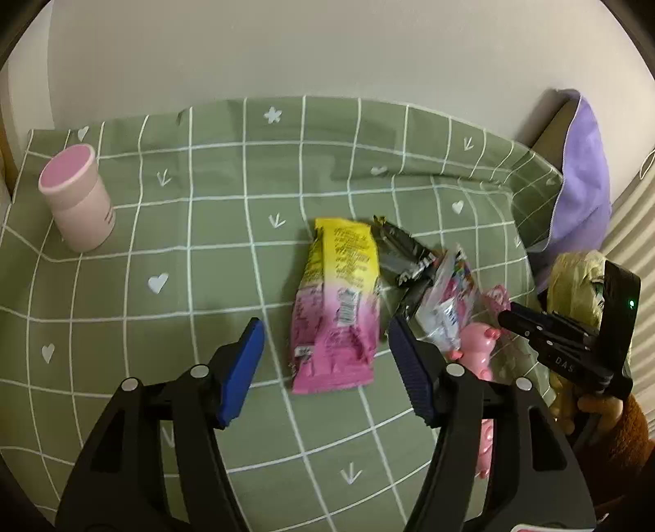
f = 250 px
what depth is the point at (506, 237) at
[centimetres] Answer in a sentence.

The depth of the point at (506, 237) is 24.6 centimeters.

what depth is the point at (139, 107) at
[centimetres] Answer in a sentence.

The depth of the point at (139, 107) is 13.4 centimeters.

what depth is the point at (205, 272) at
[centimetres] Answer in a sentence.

The depth of the point at (205, 272) is 15.4 centimeters.

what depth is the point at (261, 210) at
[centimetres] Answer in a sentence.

The depth of the point at (261, 210) is 19.9 centimeters.

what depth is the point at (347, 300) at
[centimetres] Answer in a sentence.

The depth of the point at (347, 300) is 15.6 centimeters.

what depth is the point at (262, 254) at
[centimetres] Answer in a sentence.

The depth of the point at (262, 254) is 17.8 centimeters.

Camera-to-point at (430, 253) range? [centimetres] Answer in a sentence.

The range from the camera to the point at (430, 253) is 19.9 centimeters.

